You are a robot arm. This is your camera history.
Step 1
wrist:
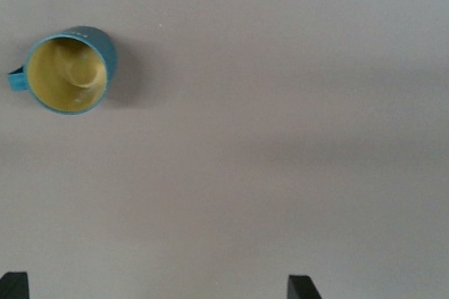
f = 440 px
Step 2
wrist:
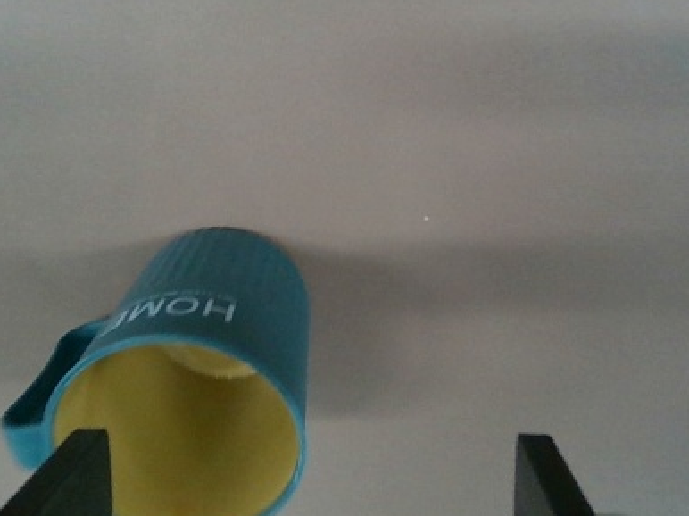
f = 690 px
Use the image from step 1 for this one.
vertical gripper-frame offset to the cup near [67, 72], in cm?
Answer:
Nudge it 8.0 cm up.
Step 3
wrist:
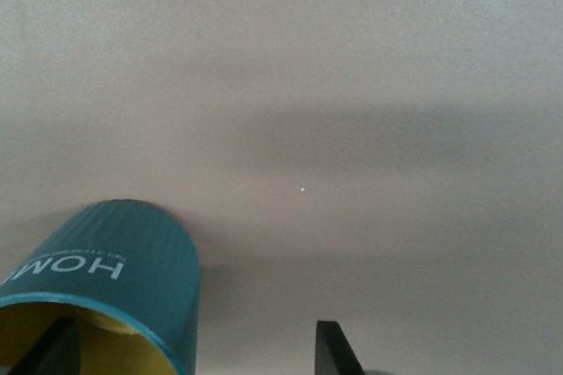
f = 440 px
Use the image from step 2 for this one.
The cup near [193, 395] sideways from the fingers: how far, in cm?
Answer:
Approximately 6.3 cm to the left.
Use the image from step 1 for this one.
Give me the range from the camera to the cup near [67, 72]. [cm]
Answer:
About 52.5 cm.
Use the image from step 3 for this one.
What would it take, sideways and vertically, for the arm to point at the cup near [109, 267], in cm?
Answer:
2.9 cm to the left and 3.2 cm up to line up with the cup near [109, 267].
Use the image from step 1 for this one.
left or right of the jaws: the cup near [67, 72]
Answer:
Pretty sure it's left.
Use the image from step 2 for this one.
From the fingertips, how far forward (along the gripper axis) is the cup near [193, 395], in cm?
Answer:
13.6 cm or so.
